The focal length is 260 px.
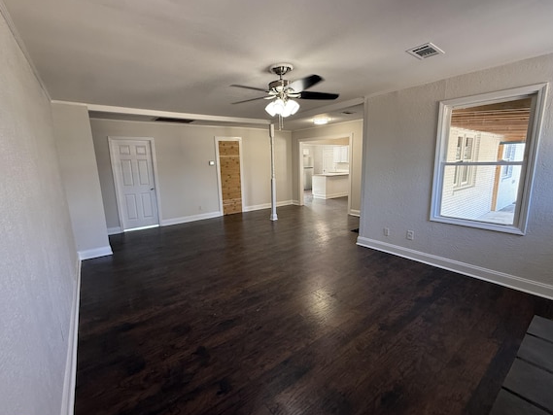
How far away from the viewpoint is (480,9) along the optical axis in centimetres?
164

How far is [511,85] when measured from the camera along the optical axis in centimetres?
260

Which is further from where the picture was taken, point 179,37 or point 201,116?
point 201,116

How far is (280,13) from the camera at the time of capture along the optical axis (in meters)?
1.67

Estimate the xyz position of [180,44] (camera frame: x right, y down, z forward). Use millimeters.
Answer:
(-776, -1317, 2067)

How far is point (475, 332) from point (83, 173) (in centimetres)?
518

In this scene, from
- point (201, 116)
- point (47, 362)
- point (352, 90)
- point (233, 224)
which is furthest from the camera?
point (233, 224)

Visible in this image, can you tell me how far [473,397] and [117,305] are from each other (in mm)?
3094

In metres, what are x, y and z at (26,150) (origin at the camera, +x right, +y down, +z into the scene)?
(-1.63, -0.37, 1.68)

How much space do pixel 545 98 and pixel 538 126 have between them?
10.2 inches

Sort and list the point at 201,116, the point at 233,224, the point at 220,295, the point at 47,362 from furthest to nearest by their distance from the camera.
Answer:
the point at 233,224, the point at 201,116, the point at 220,295, the point at 47,362

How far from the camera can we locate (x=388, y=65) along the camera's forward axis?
2.61 metres

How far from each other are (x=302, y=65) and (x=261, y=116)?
9.85 feet

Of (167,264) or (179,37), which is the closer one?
(179,37)

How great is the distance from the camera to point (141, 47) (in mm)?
2102

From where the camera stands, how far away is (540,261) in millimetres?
2619

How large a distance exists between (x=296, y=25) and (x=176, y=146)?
15.6 feet

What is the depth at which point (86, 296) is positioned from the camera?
288 cm

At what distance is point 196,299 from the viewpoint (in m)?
2.77

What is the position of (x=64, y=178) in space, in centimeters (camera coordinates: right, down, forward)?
(-310, -43, 377)

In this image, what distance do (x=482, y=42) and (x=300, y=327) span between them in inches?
113

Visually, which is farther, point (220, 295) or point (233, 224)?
point (233, 224)

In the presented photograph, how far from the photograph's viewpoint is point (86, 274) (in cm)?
345
